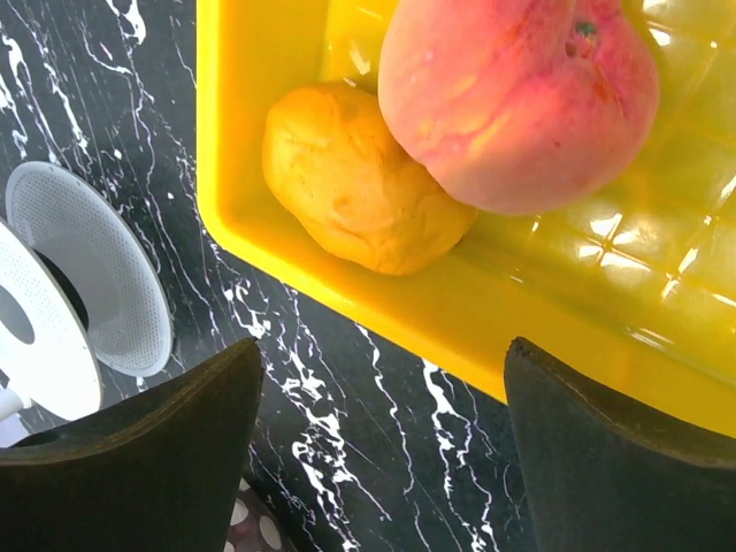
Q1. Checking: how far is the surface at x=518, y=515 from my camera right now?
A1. 29.1 centimeters

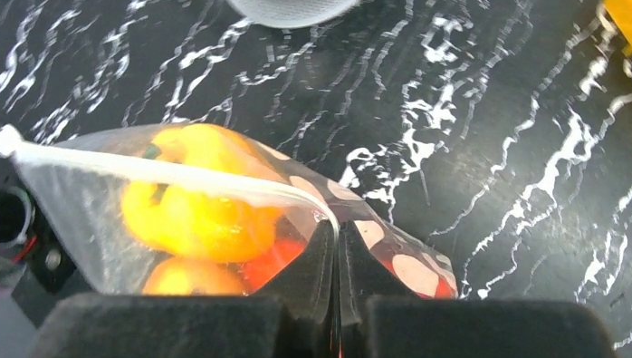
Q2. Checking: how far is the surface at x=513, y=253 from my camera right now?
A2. 28.9 centimeters

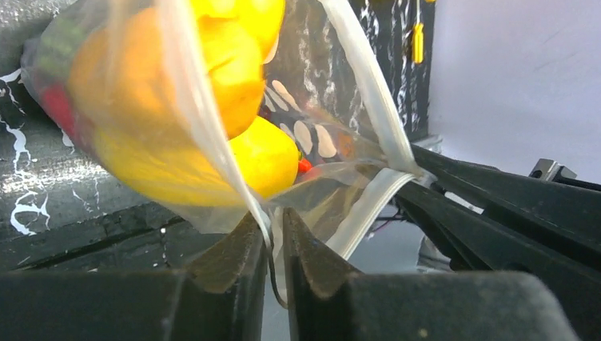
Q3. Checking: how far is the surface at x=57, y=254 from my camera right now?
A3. 29.0 centimeters

